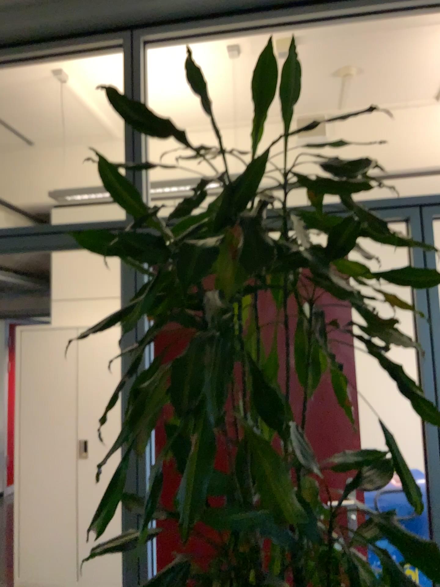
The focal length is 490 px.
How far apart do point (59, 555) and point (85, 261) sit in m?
2.32

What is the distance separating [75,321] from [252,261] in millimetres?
3236

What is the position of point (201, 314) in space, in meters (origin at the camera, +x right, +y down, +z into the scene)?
(-0.04, 0.06, 1.01)

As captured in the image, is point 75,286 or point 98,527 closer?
point 98,527

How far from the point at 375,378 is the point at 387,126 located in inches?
78.3

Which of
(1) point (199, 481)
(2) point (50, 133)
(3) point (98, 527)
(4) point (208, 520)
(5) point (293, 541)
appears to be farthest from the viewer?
(2) point (50, 133)

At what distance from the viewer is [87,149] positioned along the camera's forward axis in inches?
167

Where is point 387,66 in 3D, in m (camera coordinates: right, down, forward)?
(1.16, -1.52, 3.40)

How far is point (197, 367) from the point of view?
0.86m

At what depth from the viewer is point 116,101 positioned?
3.02 feet

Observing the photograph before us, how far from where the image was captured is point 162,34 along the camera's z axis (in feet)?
6.61

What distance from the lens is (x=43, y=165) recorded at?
454cm

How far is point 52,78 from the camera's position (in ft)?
11.2

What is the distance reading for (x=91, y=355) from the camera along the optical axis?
3619 millimetres

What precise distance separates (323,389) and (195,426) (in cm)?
146

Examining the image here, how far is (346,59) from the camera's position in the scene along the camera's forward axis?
333cm

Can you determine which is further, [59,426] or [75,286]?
[75,286]

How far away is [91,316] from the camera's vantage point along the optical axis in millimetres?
3916

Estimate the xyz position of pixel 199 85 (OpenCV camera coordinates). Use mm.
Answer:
(-42, -427, 1042)

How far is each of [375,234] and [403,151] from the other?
328 cm

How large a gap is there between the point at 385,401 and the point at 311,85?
2.39 metres

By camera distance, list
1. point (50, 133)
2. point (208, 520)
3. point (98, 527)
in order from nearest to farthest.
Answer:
1. point (98, 527)
2. point (208, 520)
3. point (50, 133)

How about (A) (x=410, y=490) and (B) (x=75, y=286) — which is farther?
(B) (x=75, y=286)
